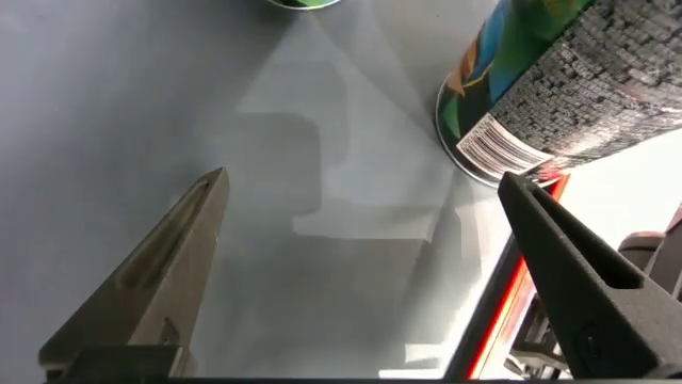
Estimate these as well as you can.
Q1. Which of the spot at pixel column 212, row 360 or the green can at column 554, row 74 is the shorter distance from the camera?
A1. green can at column 554, row 74

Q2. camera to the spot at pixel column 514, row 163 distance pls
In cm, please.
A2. 12.4

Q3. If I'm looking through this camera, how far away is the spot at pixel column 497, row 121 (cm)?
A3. 11.2

